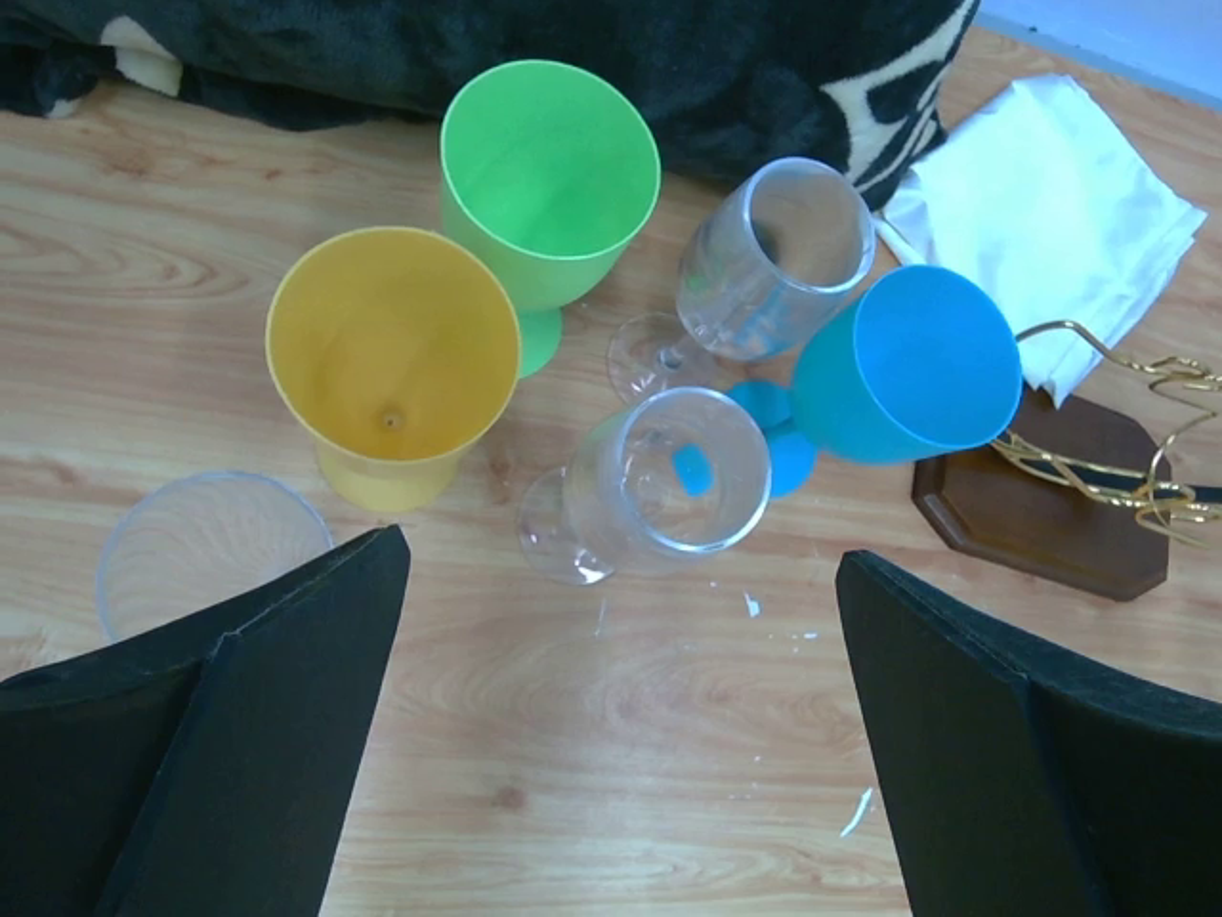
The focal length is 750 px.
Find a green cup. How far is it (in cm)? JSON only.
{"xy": [548, 161], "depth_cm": 33.5}
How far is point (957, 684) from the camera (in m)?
0.096
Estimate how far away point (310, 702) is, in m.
0.108
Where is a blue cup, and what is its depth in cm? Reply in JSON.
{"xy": [917, 363], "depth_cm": 35.5}
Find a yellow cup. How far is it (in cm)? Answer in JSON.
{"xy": [392, 354], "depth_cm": 32.9}
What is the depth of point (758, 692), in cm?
43.8
